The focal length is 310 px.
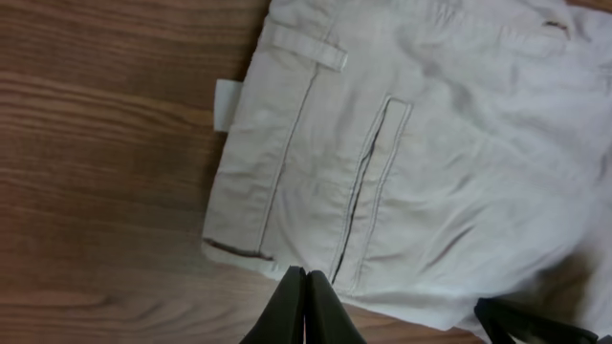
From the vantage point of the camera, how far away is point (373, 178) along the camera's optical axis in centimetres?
21.7

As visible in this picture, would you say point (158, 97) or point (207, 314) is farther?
point (207, 314)

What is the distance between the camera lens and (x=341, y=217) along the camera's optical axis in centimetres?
21.2

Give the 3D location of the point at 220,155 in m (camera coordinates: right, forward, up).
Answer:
(-0.064, 0.231, 0.013)

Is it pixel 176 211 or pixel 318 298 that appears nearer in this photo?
pixel 318 298

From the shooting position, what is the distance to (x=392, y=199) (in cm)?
22.1

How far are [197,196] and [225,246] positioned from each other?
0.055m

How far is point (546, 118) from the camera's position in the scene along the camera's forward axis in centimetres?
23.6

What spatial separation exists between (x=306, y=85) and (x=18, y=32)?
0.186m

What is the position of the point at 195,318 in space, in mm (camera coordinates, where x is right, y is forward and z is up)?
(-95, 264, -125)

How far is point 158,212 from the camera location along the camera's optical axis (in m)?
0.237

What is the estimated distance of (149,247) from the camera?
243mm

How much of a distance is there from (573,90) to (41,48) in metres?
0.381

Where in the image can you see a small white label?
[227, 103]

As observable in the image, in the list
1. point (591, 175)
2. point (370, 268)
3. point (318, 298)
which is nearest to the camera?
point (318, 298)

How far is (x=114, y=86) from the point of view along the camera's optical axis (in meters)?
0.211

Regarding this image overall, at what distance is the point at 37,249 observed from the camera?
23.3cm

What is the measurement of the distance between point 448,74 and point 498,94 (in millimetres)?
42
